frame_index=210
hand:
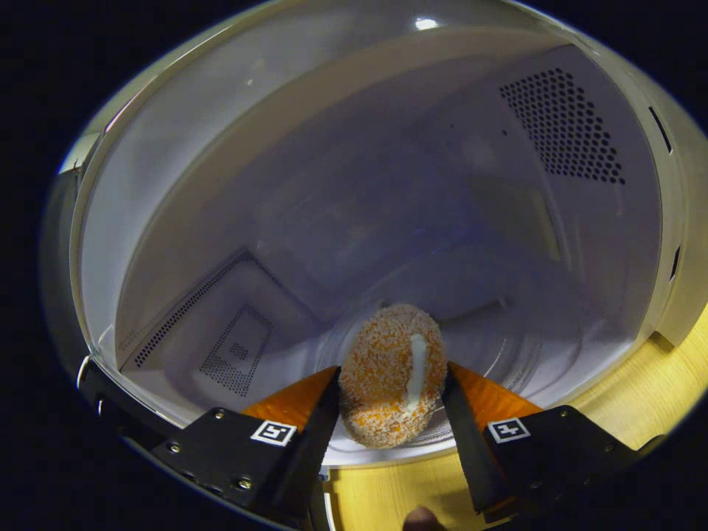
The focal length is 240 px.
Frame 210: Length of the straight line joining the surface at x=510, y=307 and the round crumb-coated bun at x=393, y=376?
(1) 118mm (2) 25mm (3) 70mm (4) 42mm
1
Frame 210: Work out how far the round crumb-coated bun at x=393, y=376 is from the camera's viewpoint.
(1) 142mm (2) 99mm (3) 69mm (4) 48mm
2
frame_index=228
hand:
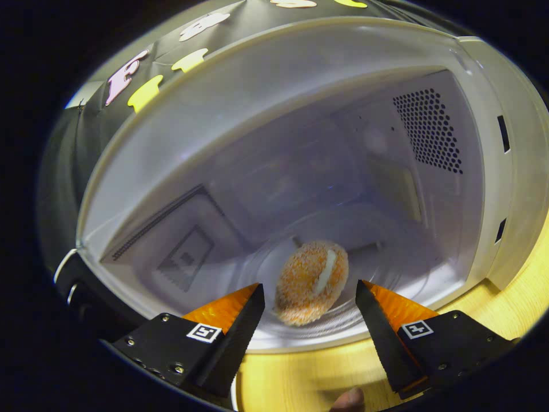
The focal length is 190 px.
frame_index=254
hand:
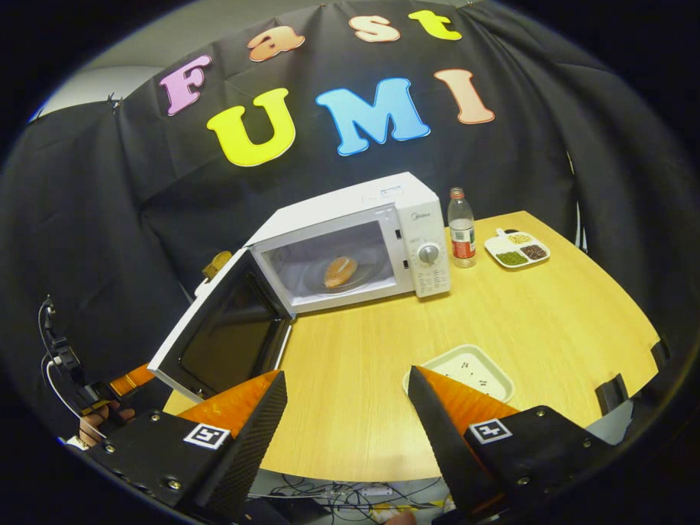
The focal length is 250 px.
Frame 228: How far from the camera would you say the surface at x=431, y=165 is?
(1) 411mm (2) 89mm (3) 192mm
2
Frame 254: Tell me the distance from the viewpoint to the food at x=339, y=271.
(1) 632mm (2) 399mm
1
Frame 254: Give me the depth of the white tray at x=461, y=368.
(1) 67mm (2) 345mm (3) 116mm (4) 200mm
2
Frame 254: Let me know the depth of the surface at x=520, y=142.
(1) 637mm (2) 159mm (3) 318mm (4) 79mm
1
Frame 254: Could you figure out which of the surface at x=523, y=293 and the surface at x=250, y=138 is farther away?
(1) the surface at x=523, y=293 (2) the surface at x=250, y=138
2
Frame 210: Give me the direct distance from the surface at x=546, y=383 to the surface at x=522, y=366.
23mm
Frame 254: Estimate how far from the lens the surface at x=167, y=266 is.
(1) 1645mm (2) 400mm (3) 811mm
3
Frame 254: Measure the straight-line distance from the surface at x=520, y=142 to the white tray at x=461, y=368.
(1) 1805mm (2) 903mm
2
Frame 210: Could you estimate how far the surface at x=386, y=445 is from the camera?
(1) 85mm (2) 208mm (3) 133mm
1
